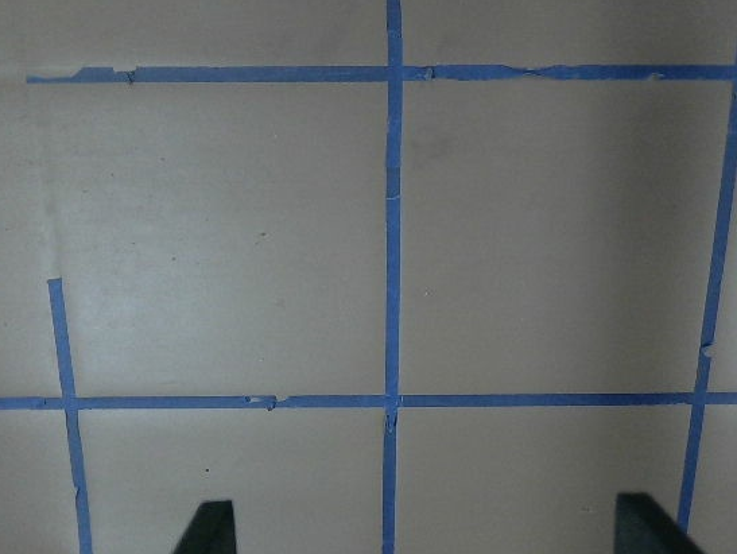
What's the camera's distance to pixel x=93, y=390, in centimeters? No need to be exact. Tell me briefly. The distance between the lens and pixel x=93, y=390 is 47 cm.
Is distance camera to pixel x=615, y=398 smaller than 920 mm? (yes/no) Yes
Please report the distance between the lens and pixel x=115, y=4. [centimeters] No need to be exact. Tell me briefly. Seen from the camera, pixel x=115, y=4 lies at a depth of 41 cm.
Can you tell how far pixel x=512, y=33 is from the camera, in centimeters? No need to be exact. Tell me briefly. The depth of pixel x=512, y=33 is 42 cm.
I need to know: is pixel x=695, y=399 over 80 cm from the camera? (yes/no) No
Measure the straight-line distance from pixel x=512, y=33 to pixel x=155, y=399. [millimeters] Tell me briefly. Straight-line distance, pixel x=512, y=33 to pixel x=155, y=399: 367 mm.
